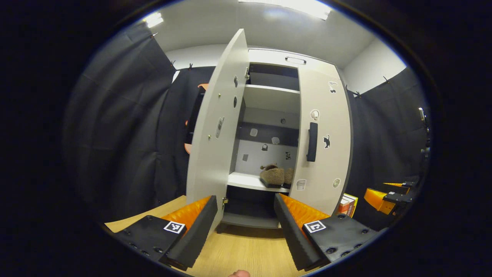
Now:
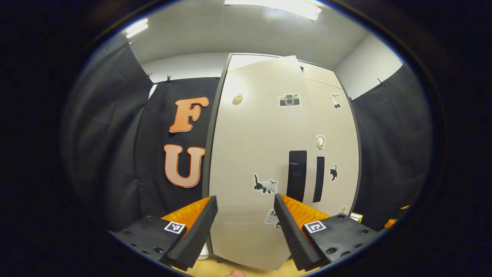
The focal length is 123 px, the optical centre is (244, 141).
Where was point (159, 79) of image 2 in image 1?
[182, 66]
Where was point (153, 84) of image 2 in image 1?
[176, 70]
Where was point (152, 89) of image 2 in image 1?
[175, 75]
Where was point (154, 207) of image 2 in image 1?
[168, 180]
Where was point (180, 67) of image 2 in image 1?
[201, 56]
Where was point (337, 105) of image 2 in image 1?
[333, 90]
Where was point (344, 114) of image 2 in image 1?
[338, 99]
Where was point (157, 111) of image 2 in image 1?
[180, 94]
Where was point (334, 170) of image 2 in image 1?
[326, 139]
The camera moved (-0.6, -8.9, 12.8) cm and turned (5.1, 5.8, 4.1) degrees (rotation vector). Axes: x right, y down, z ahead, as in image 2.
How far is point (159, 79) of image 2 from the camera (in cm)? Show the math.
Match in image 1: (182, 66)
Lens distortion: too large to triangulate
Estimated depth ≈ 90.5 cm
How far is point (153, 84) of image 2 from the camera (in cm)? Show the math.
Match in image 1: (176, 70)
Lens distortion: too large to triangulate
Estimated depth ≈ 86.2 cm
